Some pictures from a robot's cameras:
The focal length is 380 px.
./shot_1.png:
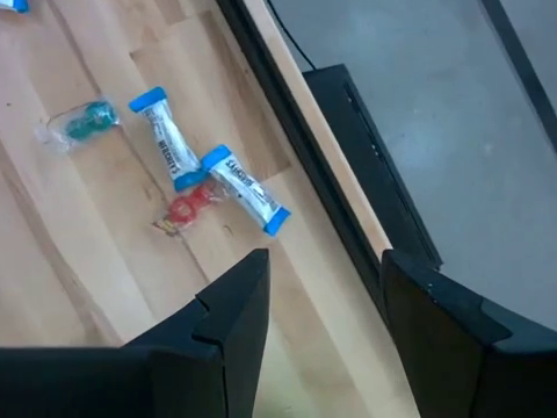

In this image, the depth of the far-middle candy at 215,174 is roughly 34 cm.
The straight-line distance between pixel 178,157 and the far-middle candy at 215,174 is 4 cm.
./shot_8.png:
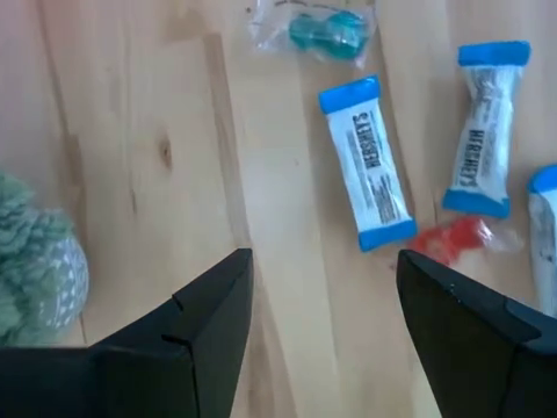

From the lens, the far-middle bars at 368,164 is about 21 cm away.
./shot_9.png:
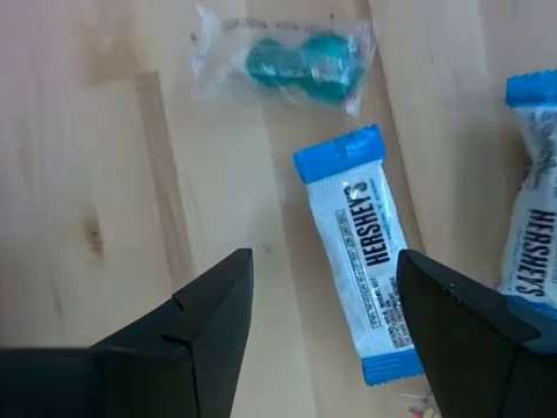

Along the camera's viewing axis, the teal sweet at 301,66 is 15 cm out.
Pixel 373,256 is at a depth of 14 cm.
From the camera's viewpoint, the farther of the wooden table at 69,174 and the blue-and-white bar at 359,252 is the wooden table.
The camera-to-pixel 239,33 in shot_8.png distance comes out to 23 cm.
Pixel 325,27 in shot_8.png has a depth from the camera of 21 cm.
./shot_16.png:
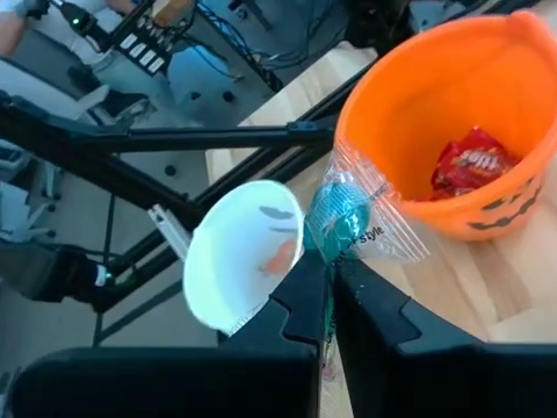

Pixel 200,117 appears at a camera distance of 237 cm.
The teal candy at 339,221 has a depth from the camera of 10 cm.
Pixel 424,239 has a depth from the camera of 37 cm.
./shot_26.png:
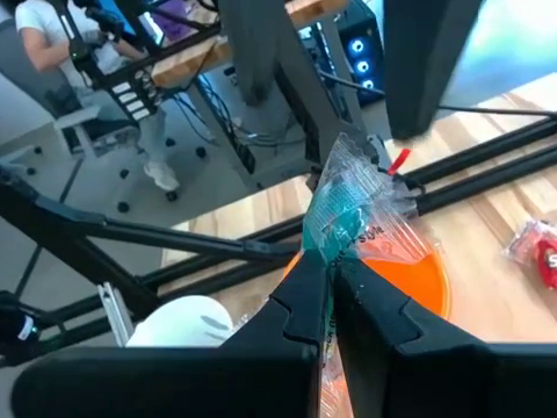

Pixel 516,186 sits 51 cm from the camera.
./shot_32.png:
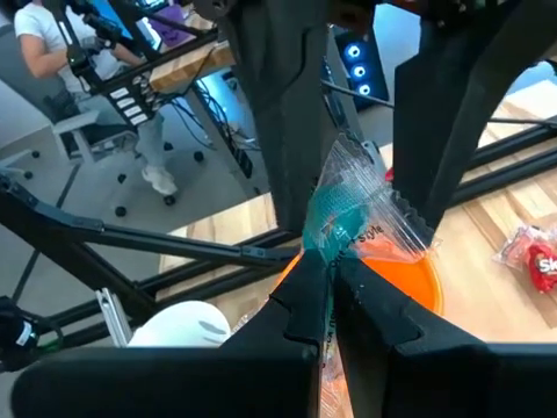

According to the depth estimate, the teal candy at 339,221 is 10 cm from the camera.
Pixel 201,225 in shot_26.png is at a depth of 72 cm.
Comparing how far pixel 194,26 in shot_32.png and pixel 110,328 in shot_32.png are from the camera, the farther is pixel 194,26 in shot_32.png.
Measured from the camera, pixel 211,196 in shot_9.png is 17 cm away.
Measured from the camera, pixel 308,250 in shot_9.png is 16 cm away.
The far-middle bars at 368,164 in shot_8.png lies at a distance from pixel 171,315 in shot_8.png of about 16 cm.
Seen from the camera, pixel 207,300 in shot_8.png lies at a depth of 8 cm.
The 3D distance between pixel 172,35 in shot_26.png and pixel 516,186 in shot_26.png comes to 143 cm.
